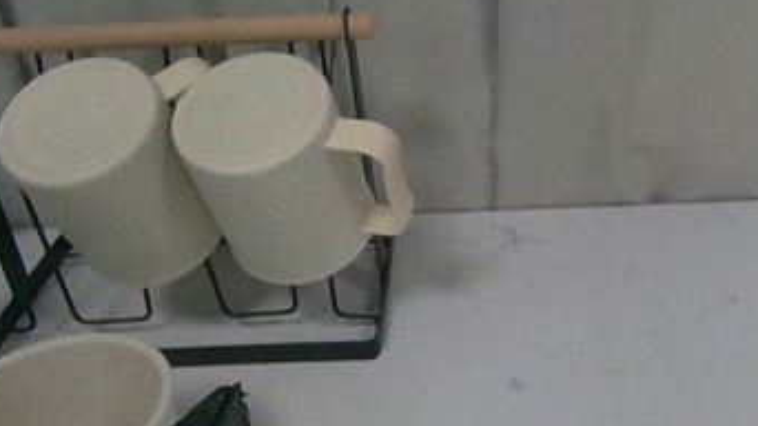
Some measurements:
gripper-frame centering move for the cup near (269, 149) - left: 0.112 m; down: 0.112 m
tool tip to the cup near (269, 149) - 0.319 m
